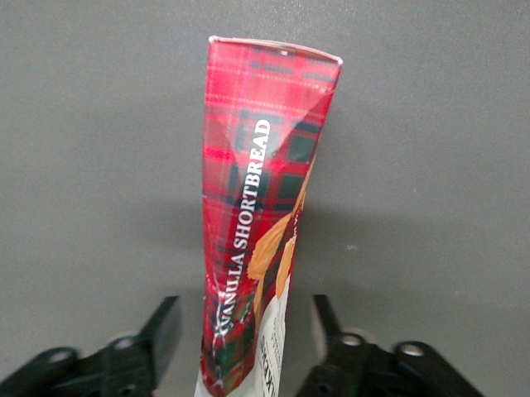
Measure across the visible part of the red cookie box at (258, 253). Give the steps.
Physical size ≈ 12.4 cm
Edge pixels: (248, 375), (276, 41)
Size in the image = √((276 − 248)² + (375 − 41)²) = 335 px
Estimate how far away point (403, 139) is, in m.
0.203
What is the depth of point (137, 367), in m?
0.092
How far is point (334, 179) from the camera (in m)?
0.212
